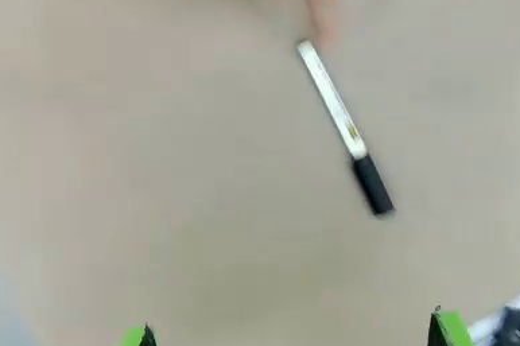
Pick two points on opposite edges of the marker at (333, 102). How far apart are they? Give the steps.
Real size ~ 13.6 cm
Edges: (305, 40), (385, 214)
Size in pixels = sqrt((385 - 305)**2 + (214 - 40)**2) = 192 px
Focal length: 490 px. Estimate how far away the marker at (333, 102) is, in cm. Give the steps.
Distance = focal length * real size / size in pixels = 490 * 13.6 / 192 = 34.7 cm
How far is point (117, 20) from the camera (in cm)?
33.2
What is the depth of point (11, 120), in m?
0.34
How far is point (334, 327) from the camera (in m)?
0.37
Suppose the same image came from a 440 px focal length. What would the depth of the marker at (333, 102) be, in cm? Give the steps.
Distance = focal length * real size / size in pixels = 440 * 13.6 / 192 = 31.2 cm
